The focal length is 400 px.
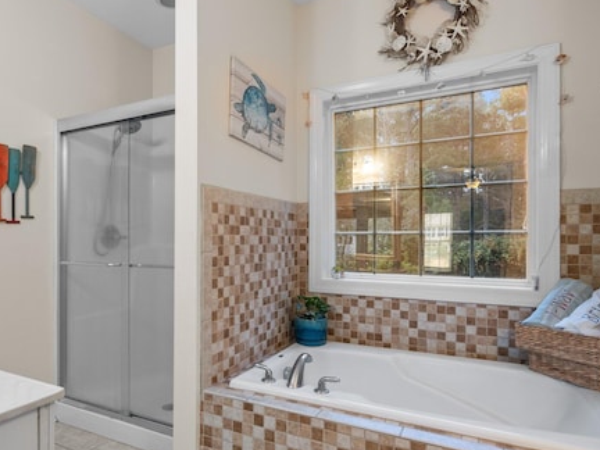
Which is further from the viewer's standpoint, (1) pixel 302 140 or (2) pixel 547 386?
(1) pixel 302 140

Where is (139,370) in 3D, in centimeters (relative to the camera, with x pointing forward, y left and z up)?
(214, 89, -80)

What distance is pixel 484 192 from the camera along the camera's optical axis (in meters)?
2.30

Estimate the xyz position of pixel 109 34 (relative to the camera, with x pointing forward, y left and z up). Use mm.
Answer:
(2678, 1325, 1317)

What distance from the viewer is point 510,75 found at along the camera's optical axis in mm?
2222

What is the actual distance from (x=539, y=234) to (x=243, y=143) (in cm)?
150

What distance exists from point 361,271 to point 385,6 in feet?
5.03

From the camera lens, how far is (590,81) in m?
2.05

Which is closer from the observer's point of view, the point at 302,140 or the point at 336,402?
the point at 336,402

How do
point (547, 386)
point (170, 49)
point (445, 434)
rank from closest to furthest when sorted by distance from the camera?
point (445, 434) < point (547, 386) < point (170, 49)

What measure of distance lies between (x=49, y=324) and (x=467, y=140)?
8.54 ft

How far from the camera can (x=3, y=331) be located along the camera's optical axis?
1.97 metres

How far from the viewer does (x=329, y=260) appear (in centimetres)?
254

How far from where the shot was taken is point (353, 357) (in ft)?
7.17

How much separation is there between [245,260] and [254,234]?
162 millimetres

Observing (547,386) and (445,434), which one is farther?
(547,386)

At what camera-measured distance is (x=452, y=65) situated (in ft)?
7.39

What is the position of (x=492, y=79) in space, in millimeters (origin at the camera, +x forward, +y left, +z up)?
(2250, -979, 750)

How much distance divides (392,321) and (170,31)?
2443 mm

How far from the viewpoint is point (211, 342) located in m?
1.69

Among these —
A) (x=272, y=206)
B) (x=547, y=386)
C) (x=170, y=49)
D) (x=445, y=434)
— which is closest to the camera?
(x=445, y=434)

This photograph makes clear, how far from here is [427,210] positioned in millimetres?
2397

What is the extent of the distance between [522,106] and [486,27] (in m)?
0.44
